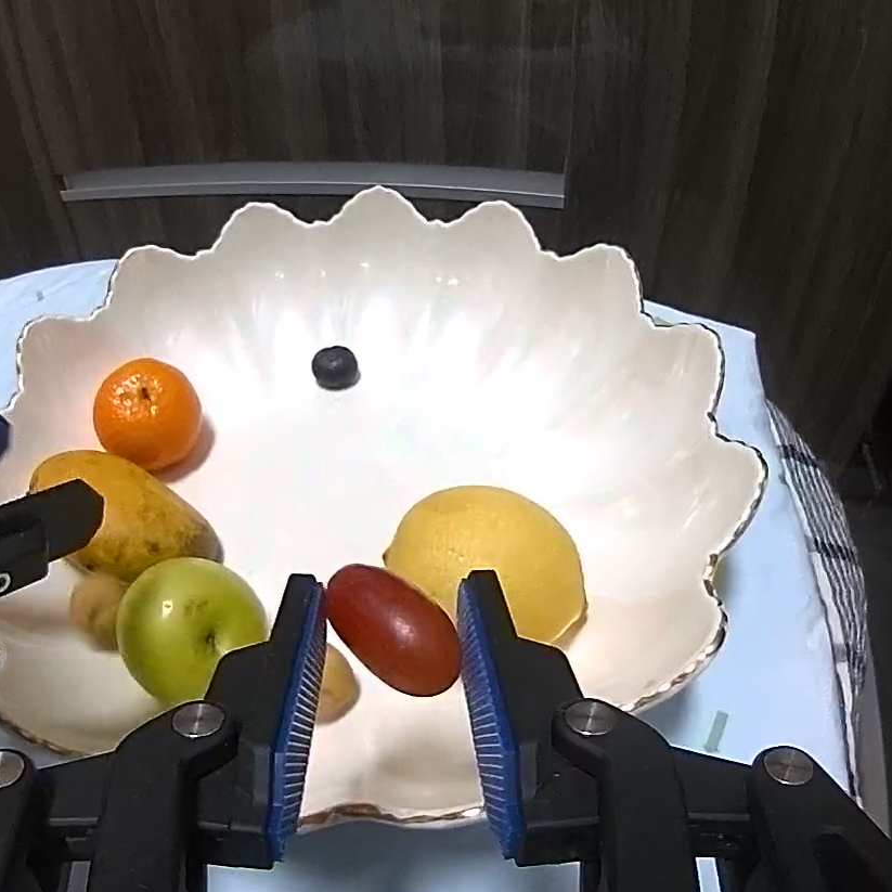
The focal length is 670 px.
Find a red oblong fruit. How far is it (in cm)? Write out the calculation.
Pixel: (393, 628)
Edge pixels: (360, 662), (425, 597)
Apparent span = √((425 − 360)² + (662 − 597)²) = 92 px
Physical span ≈ 1.6 cm
Distance from the camera = focal length × physical span ÷ apparent span = 670 × 1.6 ÷ 92 = 11.7 cm
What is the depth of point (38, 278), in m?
0.41
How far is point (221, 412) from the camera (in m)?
0.30
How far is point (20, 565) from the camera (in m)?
0.12
